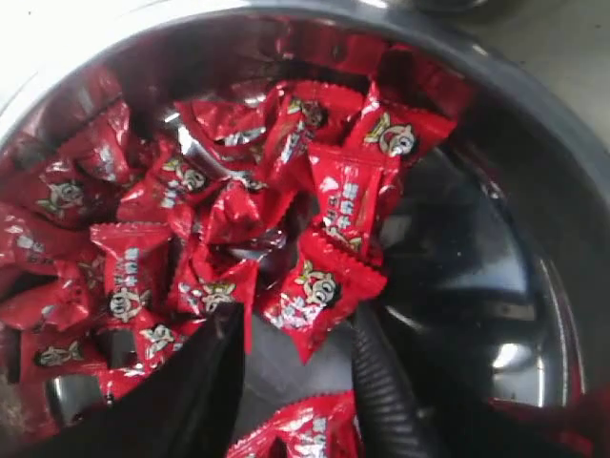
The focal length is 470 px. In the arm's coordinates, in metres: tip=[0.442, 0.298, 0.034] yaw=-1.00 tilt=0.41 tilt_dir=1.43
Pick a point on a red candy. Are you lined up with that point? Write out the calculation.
Red candy: at (322, 290)
Where the gripper would land: (321, 310)
Error right in the picture ≈ 0.000 m
Error up in the picture ≈ 0.006 m
Picture right, in the arm's axes = (cos(yaw), sin(yaw)) = (cos(-1.00), sin(-1.00)) = (0.540, -0.841)
Picture up, in the arm's axes = (-sin(yaw), cos(yaw)) = (0.841, 0.540)
Move = error right · picture right + error up · picture up = 0.000 · (0.540, -0.841) + 0.006 · (0.841, 0.540) = (0.005, 0.003) m
New position = tip + move = (0.442, 0.298) + (0.005, 0.003) = (0.447, 0.301) m
Length of the move = √(0.005² + 0.003²) = 0.006 m
Lined up (within 0.02 m)? 0.006 < 0.02, so yes
